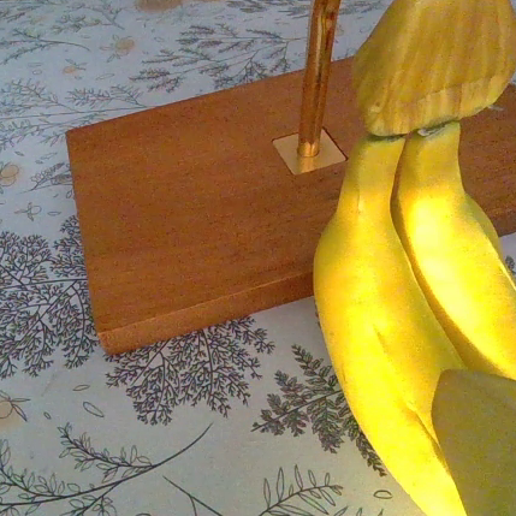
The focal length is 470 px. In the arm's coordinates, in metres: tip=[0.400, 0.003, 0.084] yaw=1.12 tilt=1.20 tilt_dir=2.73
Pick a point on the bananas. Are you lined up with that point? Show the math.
Bananas: pixel (378, 300)
Going straight down, the gripper lands at: (221, 487)
Error right in the image ~ 0.050 m
Error up in the image ~ 0.039 m
Image right, in the arm's axes = (cos(yaw), sin(yaw)) = (cos(1.12), sin(1.12)) = (0.436, 0.900)
Image up, in the arm's axes = (-sin(yaw), cos(yaw)) = (-0.900, 0.436)
Move = error right * image right + error up * image up = 0.050 * (0.436, 0.900) + 0.039 * (-0.900, 0.436) = (-0.013, 0.062) m
New position = tip + move = (0.400, 0.003) + (-0.013, 0.062) = (0.387, 0.065) m
Length of the move = sqrt((-0.013)**2 + 0.062**2) = 0.063 m
Lined up (within 0.02 m)? 0.063 >= 0.02, so no
